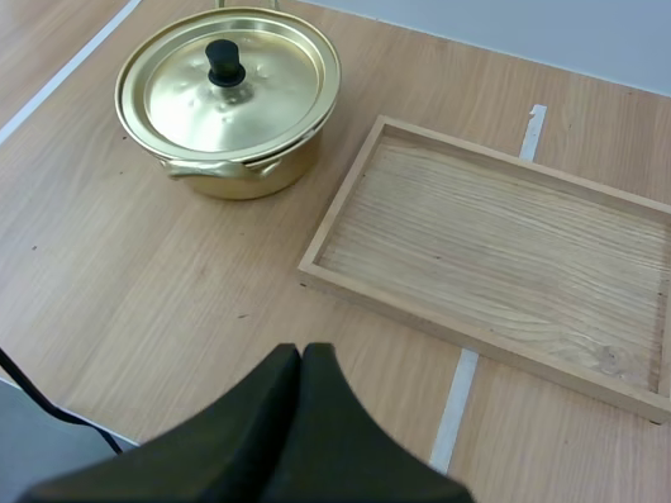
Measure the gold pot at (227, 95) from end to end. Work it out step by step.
True size ≈ 16.8 cm
Edges: (169, 26), (308, 169)
Size in the image = √((308 - 169)² + (169 - 26)²) = 199 px
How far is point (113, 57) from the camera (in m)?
0.496
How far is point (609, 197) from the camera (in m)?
0.385
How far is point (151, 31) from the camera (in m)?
0.517
